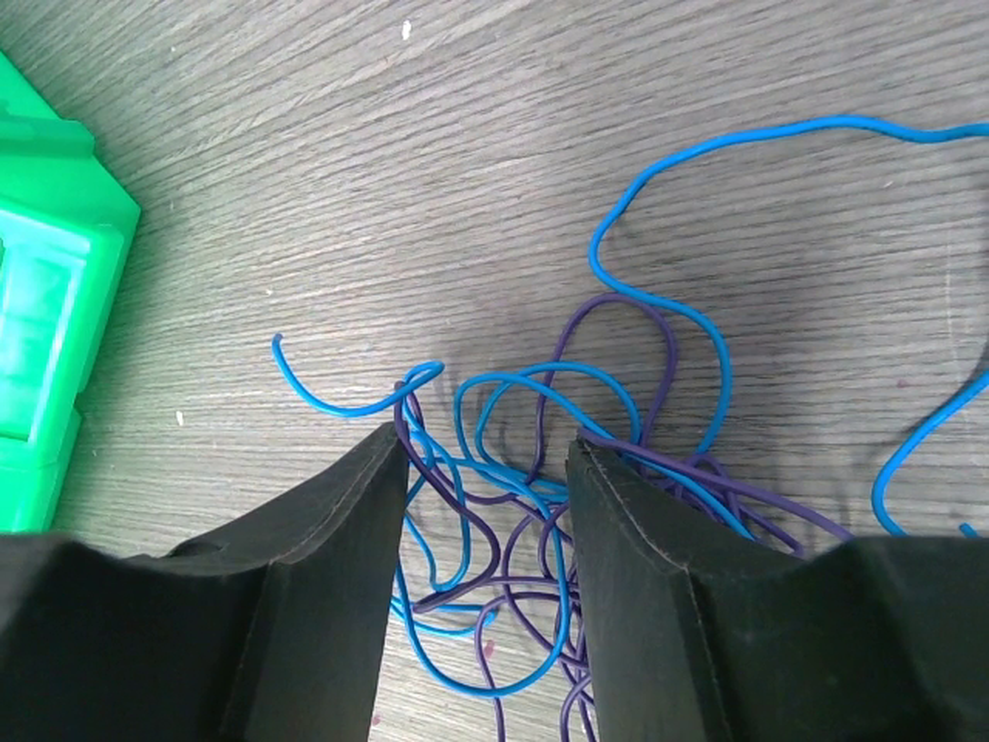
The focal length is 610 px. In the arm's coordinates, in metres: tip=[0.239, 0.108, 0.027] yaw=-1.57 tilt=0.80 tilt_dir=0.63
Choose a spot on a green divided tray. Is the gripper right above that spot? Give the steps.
Green divided tray: at (67, 215)
Going straight down, the gripper lands at: (514, 426)
Offset right in the picture: about -0.135 m
Offset up in the picture: about 0.053 m
Picture right, in the arm's axes = (cos(yaw), sin(yaw)) = (cos(-1.57), sin(-1.57)) = (0.001, -1.000)
Picture up, in the arm's axes = (-sin(yaw), cos(yaw)) = (1.000, 0.001)
Move = offset right * picture right + offset up * picture up = -0.135 * (0.001, -1.000) + 0.053 * (1.000, 0.001) = (0.053, 0.135) m
Goal = tip + move = (0.239, 0.108) + (0.053, 0.135) = (0.292, 0.243) m
Distance to move = sqrt(0.053^2 + 0.135^2) = 0.145 m
Lined up (within 0.02 m)? 0.145 >= 0.02, so no
